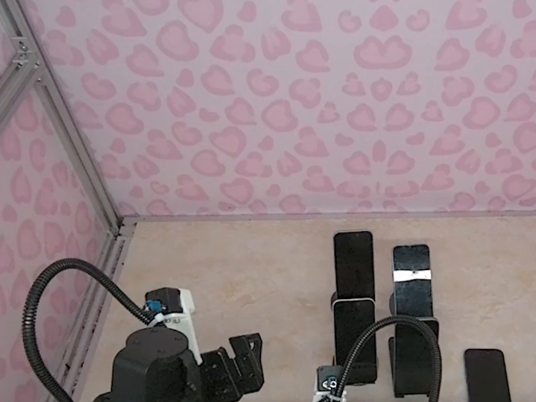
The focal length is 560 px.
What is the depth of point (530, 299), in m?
1.092
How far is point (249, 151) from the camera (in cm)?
112.9
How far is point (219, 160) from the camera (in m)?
1.146
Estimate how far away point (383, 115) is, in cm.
107.7
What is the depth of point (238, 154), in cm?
113.5
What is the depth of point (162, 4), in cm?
90.8
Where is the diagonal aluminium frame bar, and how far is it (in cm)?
(19, 73), 89.2 cm
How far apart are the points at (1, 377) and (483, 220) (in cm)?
96.0
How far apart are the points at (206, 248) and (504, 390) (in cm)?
66.8
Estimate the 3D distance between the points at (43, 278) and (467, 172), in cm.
89.1
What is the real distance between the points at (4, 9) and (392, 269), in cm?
75.2
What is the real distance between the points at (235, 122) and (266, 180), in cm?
15.2
